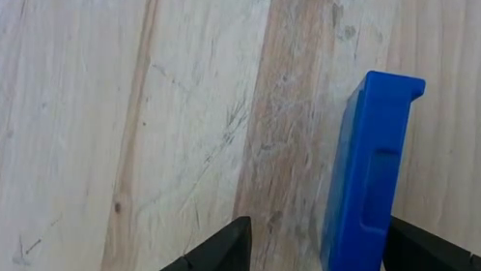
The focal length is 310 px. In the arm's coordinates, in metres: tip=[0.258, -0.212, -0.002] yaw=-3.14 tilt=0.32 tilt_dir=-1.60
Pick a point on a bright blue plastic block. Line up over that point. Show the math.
Bright blue plastic block: pixel (369, 188)
Spot straight below the gripper: (310, 219)
Error right in the picture ≈ 0.014 m
Error up in the picture ≈ 0.015 m
Picture right, in the arm's axes = (cos(yaw), sin(yaw)) = (cos(-3.14), sin(-3.14)) = (-1.000, -0.002)
Picture up, in the arm's axes = (-sin(yaw), cos(yaw)) = (0.002, -1.000)
Move = error right · picture right + error up · picture up = 0.014 · (-1.000, -0.002) + 0.015 · (0.002, -1.000) = (-0.014, -0.015) m
New position = tip + move = (0.258, -0.212) + (-0.014, -0.015) = (0.244, -0.227) m
Length of the move = √((-0.014)² + (-0.015)²) = 0.021 m
Already lined up (within 0.02 m)? 0.021 ≥ 0.02, so no
